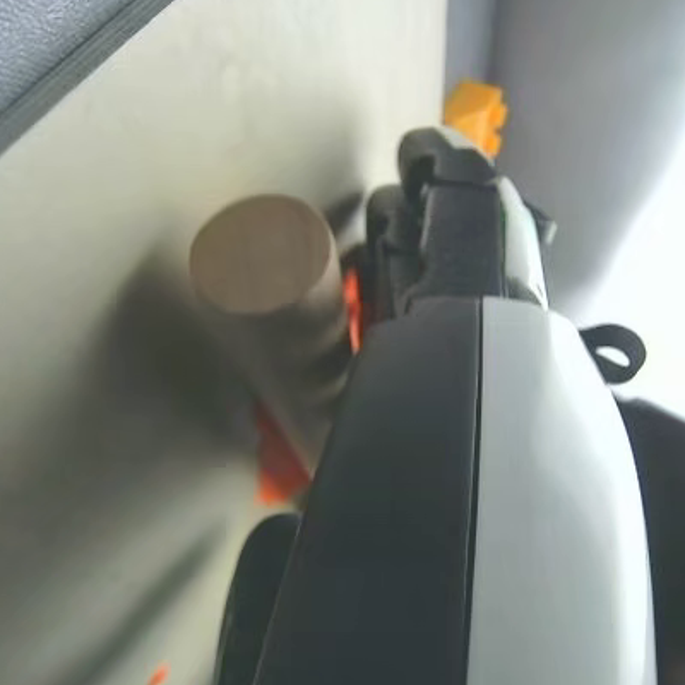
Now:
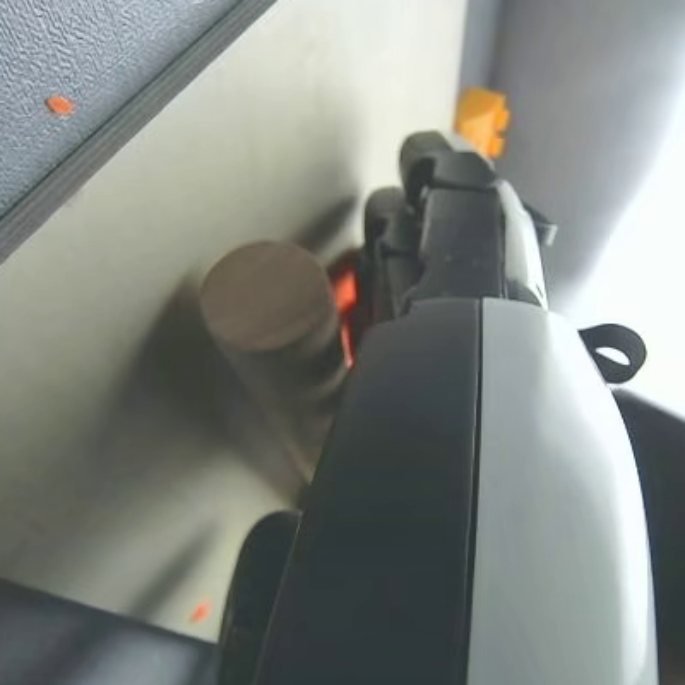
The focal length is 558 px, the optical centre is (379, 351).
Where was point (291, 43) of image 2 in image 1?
[200, 59]
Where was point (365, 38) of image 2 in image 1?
[310, 44]
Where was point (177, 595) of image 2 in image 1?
[123, 668]
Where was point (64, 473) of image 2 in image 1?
out of view
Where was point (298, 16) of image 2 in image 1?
[207, 25]
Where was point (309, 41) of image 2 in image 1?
[226, 55]
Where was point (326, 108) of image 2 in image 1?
[262, 130]
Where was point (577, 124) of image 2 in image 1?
[585, 120]
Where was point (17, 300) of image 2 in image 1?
out of view
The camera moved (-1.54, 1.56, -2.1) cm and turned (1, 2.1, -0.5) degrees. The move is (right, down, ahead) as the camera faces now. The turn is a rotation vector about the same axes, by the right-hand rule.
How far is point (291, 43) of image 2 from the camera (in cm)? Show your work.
In image 1: (200, 59)
Lens distortion: small
Corrected for the turn = (200, 59) rotated by (-1, -2.1, 0.5) degrees = (181, 66)
Shift in x = 181 − 291 = -110 px
Pixels from centre = 181 − 379 = -198 px
Depth = (focal length × move right − pixels from centre × move ahead) ÷ shift = (558 × (-1.54) − (-198) × (-2.1)) ÷ (-110) = (-859.32 − 415.8) ÷ (-110) = -1275.12 ÷ (-110) = 11.6 cm
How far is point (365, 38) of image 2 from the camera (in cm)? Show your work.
In image 1: (310, 44)
Lens distortion: small
Corrected for the turn = (310, 44) rotated by (-1, -2.1, 0.5) degrees = (293, 54)
Shift in x = 293 − 365 = -72 px
Pixels from centre = 293 − 379 = -86 px
Depth = (focal length × move right − pixels from centre × move ahead) ÷ shift = (558 × (-1.54) − (-86) × (-2.1)) ÷ (-72) = (-859.32 − 180.6) ÷ (-72) = -1039.92 ÷ (-72) = 14.4 cm
